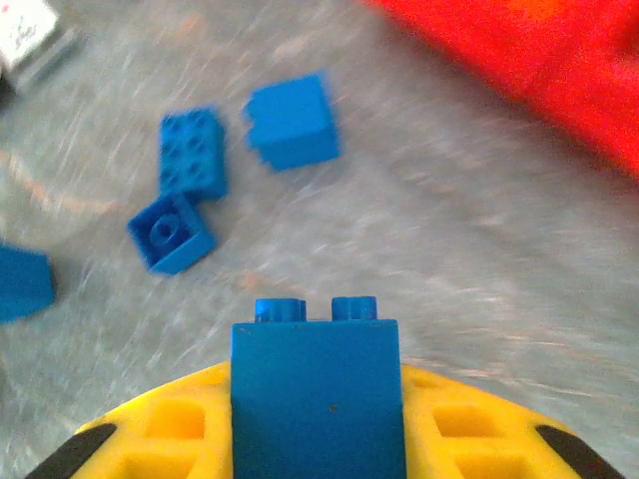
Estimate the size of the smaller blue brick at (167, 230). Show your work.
Actual size ≈ 3.7 cm
Opposite edges: (151, 205), (190, 265)
Size in the image = √((190 - 151)² + (265 - 205)²) = 72 px
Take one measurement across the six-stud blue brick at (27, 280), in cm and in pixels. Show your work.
Actual size ≈ 3.6 cm
Opposite edges: (27, 250), (27, 314)
Size in the image = 314 - 250 = 64 px
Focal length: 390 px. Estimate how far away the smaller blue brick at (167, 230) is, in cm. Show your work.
Distance = focal length · actual size / size in the image = 390 · 3.7 / 72 = 20.0 cm
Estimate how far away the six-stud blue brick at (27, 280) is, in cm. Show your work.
Distance = focal length · actual size / size in the image = 390 · 3.6 / 64 = 21.9 cm
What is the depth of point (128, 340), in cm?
20.8
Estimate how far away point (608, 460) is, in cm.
15.0
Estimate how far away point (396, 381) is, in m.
0.071
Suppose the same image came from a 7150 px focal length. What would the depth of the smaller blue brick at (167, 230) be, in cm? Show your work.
Distance = focal length · actual size / size in the image = 7150 · 3.7 / 72 = 367.4 cm
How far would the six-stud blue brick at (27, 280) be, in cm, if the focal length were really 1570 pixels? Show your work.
Distance = focal length · actual size / size in the image = 1570 · 3.6 / 64 = 88.3 cm
